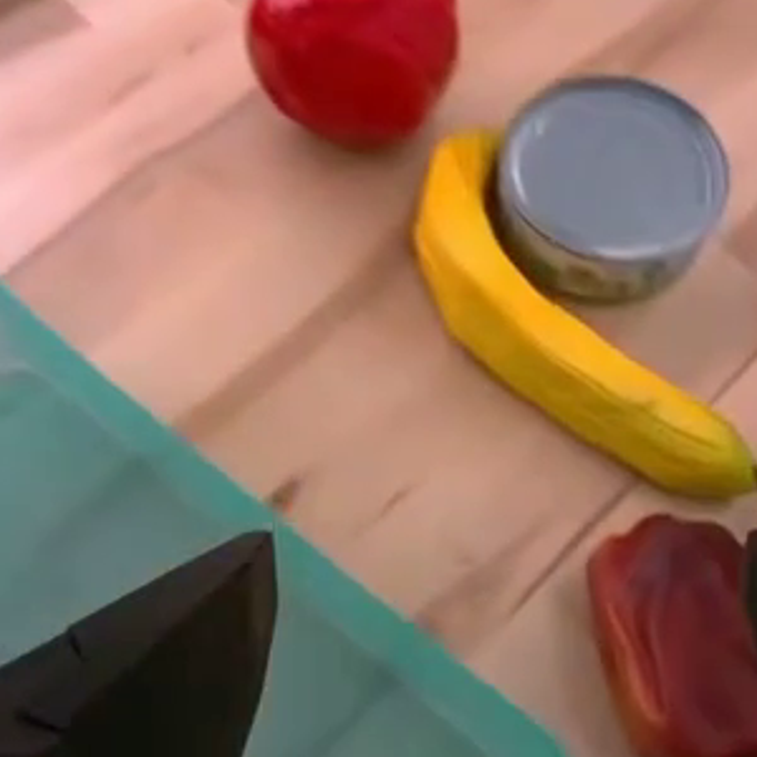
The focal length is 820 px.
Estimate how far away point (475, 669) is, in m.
0.266
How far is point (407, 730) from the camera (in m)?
0.258
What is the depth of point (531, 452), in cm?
29.5
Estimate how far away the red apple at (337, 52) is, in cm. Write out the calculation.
Physical size ≈ 7.5 cm
Edge pixels: (251, 52), (455, 52)
Size in the image = 455 − 251 = 204 px
Depth = focal length × physical size / size in the image = 820 × 7.5 / 204 = 30.1 cm
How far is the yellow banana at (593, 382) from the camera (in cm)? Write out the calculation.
Physical size ≈ 14.7 cm
Edge pixels: (426, 178), (685, 494)
Size in the image = √((685 − 426)² + (494 − 178)²) = 409 px
Depth = focal length × physical size / size in the image = 820 × 14.7 / 409 = 29.5 cm
